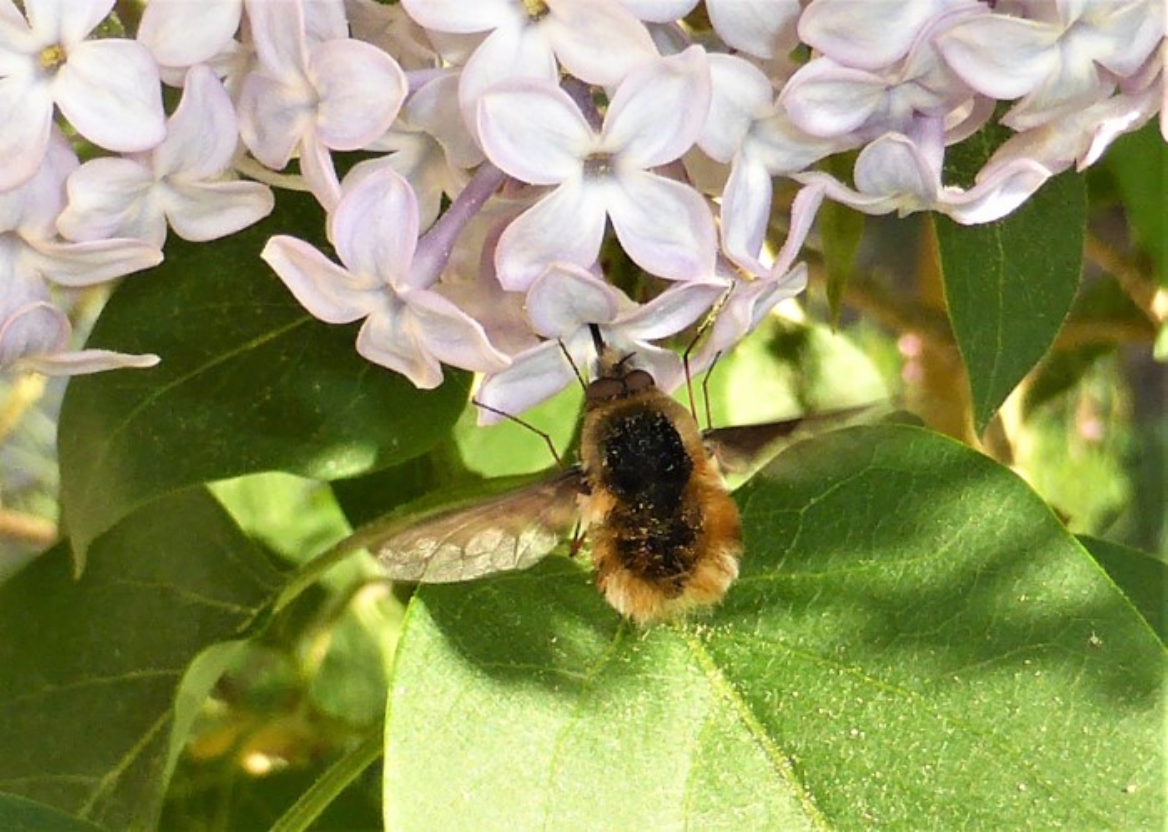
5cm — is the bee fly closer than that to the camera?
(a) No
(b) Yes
a
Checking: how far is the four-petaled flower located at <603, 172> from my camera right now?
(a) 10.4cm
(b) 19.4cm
a
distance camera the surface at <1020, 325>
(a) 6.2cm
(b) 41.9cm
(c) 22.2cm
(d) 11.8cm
d
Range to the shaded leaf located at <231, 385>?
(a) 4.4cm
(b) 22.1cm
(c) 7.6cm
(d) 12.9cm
d
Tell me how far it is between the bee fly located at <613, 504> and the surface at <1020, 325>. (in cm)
2.4cm
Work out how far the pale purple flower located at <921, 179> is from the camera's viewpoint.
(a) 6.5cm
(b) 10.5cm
b
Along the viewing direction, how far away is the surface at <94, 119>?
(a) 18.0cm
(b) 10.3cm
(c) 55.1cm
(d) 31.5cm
b
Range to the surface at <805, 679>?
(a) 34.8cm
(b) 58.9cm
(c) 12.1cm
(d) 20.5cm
c
